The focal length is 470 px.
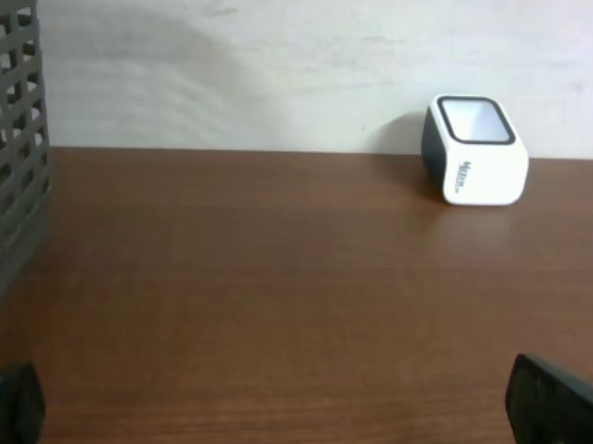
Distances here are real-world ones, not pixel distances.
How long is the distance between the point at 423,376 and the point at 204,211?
0.887ft

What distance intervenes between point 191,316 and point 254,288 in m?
0.06

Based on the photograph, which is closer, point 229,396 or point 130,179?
point 229,396

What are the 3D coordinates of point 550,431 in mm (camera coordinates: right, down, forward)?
(43, 36, 83)

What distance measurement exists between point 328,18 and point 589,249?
37.5 cm

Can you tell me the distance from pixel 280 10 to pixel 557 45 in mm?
342

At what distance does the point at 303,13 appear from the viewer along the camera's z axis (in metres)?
0.55

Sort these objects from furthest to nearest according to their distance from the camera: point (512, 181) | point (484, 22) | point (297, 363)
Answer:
point (484, 22), point (512, 181), point (297, 363)

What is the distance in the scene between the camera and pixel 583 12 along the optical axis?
1.861 ft

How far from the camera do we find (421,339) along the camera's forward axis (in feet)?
1.15

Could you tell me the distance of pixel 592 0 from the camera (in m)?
0.56

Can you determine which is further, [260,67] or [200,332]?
[260,67]

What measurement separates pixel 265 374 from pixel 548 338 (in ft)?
0.71

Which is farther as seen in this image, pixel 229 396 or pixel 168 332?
pixel 168 332

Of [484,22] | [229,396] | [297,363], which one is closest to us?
[229,396]

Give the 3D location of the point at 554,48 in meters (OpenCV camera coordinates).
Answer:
(0.316, -0.213, 0.588)

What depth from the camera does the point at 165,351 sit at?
0.32 m

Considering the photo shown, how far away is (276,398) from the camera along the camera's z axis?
29.9 centimetres

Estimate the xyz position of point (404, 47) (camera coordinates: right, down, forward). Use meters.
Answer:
(0.130, -0.213, 0.577)

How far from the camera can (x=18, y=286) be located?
370 millimetres

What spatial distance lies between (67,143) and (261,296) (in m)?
0.40

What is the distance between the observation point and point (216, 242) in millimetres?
442

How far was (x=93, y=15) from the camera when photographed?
53.8 cm
